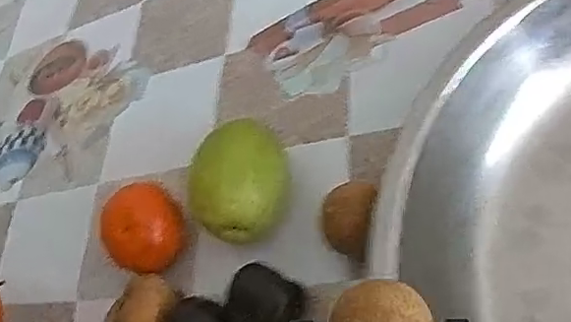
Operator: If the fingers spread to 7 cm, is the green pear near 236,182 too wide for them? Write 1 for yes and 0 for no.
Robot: 0
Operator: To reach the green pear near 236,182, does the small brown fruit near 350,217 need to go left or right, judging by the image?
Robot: left
